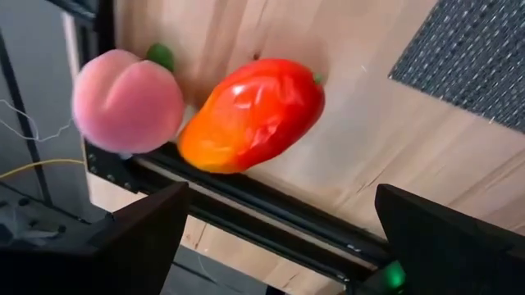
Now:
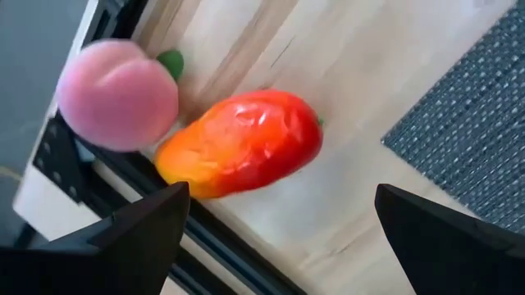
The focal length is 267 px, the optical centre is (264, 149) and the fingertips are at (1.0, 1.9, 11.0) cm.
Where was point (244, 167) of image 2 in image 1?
[255, 145]
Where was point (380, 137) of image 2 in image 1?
[387, 73]
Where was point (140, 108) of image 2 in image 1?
[149, 113]
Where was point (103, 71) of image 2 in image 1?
[104, 93]
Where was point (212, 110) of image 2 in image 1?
[212, 96]
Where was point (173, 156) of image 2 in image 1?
[193, 146]
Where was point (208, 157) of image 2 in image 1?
[222, 144]
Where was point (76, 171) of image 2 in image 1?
[123, 170]
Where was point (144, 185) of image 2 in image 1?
[182, 169]
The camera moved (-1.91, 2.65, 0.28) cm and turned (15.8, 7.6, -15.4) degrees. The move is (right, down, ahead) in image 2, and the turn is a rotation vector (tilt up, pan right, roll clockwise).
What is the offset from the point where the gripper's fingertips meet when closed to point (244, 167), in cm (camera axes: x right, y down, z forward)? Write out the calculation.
Match in image 1: (255, 145)
Lens distortion: small
With the camera's turn undone = (255, 145) rotated by (-15.8, -7.6, 15.4) degrees = (210, 213)
Disparity in y = 213 − 167 = 46 px
Pixels from centre = 213 − 149 = 64 px
Depth = (focal length × move down − pixels from centre × move ahead) / disparity = (267 × 2.65 − 64 × 0.28) / 46 = (707.55 − 17.92) / 46 = 689.63 / 46 = 15.0 cm
Right of the camera = (x − centre x) × depth / focal length = (244 − 264) × 15.0 / 267 = -1.1 cm
Down from the camera = (y − centre y) × depth / focal length = (167 − 149) × 15.0 / 267 = 1.0 cm
From the fingertips = (right, down, depth) − fingertips = (-1.1, 1.0, 15.0) − (1.0, 1.9, 11.0) = (-2.1, -0.9, 4.0) cm
Between the fingers? no
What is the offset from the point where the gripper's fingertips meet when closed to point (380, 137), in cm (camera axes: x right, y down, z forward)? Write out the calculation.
Match in image 1: (387, 73)
Lens distortion: small
With the camera's turn undone = (387, 73) rotated by (-15.8, -7.6, 15.4) degrees = (349, 178)
Disparity in y = 178 − 137 = 41 px
Pixels from centre = 178 − 149 = 29 px
Depth = (focal length × move down − pixels from centre × move ahead) / disparity = (267 × 2.65 − 29 × 0.28) / 41 = (707.55 − 8.12) / 41 = 699.43 / 41 = 17.1 cm
Right of the camera = (x − centre x) × depth / focal length = (380 − 264) × 17.1 / 267 = 7.4 cm
Down from the camera = (y − centre y) × depth / focal length = (137 − 149) × 17.1 / 267 = -0.8 cm
From the fingertips = (right, down, depth) − fingertips = (7.4, -0.8, 17.1) − (1.0, 1.9, 11.0) = (6.4, -2.7, 6.1) cm
Between the fingers? no
